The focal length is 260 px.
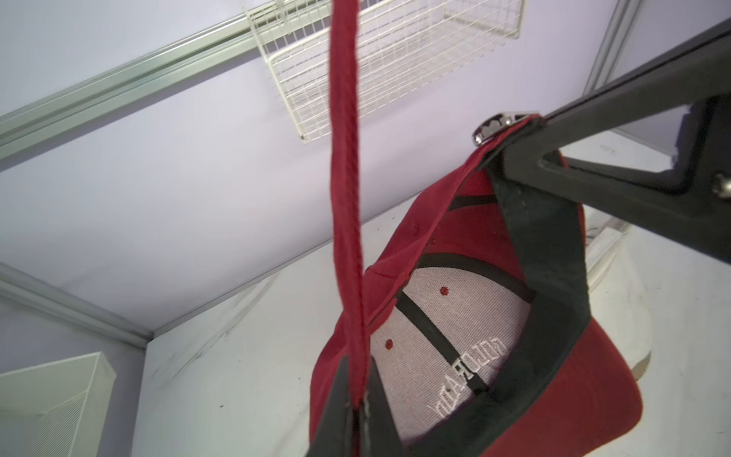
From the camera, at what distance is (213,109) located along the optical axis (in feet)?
1.18

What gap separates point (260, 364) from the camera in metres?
0.46

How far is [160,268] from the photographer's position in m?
0.49

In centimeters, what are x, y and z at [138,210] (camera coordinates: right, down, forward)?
(-35.1, -2.2, 40.7)

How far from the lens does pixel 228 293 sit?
583 mm

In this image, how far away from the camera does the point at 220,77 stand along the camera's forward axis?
340 millimetres

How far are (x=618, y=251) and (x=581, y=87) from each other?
517 millimetres

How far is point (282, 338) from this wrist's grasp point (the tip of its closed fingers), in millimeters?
431

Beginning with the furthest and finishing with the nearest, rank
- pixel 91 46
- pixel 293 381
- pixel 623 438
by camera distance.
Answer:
pixel 293 381
pixel 623 438
pixel 91 46

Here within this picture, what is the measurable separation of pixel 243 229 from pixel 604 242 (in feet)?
1.86

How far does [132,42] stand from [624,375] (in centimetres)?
52.5

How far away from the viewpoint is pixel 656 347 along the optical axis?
0.34 metres

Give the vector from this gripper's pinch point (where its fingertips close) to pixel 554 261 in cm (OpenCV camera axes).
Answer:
(10.9, -3.2, 4.8)

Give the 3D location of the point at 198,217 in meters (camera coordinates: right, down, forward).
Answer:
(-0.284, -0.013, 0.453)

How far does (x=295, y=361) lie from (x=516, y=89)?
678 mm

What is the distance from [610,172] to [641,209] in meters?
0.02

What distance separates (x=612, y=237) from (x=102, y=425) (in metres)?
0.66

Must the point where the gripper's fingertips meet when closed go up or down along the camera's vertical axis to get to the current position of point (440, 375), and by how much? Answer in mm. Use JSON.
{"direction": "down", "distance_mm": 54}

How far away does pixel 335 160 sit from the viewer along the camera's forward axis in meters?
0.06

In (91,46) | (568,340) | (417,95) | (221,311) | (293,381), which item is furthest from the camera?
(221,311)

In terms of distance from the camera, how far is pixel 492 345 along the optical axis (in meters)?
0.19

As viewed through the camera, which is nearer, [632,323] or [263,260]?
[632,323]

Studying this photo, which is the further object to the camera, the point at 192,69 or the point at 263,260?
the point at 263,260

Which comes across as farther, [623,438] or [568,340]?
[623,438]

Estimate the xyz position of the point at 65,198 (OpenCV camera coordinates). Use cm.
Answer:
(-41.4, -3.5, 35.9)

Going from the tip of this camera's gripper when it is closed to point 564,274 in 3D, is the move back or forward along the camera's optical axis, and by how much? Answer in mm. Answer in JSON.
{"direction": "forward", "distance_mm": 52}

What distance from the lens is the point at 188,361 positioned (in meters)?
0.49
